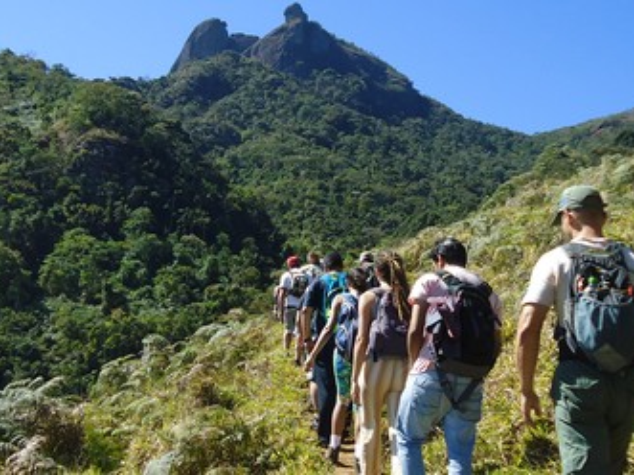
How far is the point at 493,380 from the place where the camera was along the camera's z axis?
20.6 feet

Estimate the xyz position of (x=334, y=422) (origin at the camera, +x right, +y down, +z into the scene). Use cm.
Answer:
(13, 139, 577)

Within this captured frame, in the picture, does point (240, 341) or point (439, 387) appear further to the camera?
point (240, 341)

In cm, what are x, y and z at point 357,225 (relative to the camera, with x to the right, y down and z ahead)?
(411, -128, 7884)

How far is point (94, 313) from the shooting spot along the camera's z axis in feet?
168

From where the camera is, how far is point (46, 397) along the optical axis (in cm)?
775

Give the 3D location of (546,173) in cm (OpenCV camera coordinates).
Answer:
(672, -188, 2258)

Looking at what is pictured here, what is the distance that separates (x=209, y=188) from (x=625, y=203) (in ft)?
223

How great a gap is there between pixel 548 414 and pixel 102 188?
71.2 m

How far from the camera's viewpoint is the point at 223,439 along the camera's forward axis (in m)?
6.29

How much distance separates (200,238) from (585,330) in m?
67.6

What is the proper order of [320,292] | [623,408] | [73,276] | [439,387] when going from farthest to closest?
[73,276] > [320,292] > [439,387] > [623,408]

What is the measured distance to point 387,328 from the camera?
180 inches

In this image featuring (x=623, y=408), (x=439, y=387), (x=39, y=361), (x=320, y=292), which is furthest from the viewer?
(x=39, y=361)

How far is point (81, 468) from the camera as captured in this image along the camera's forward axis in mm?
7093

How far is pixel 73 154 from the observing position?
74.9 meters

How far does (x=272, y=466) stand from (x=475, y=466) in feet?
5.93

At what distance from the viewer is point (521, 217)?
14.4 meters

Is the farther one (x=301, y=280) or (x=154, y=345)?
(x=154, y=345)

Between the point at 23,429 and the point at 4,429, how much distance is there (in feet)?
0.64

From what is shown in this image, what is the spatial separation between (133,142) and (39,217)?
17.7 meters

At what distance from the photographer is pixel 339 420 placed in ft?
18.8

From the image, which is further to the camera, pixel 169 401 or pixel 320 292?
pixel 169 401
